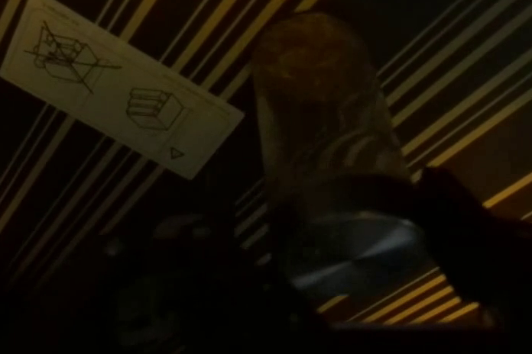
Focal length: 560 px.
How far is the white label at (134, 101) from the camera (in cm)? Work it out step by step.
Physical size ≈ 9.9 cm
Edge pixels: (16, 32), (216, 149)
Size in the image = √((216 - 16)² + (149 - 32)²) = 232 px
Distance = focal length · physical size / size in the image = 560 · 9.9 / 232 = 23.9 cm
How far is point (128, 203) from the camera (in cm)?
29.1
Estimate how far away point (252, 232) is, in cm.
28.9
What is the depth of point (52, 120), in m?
0.262
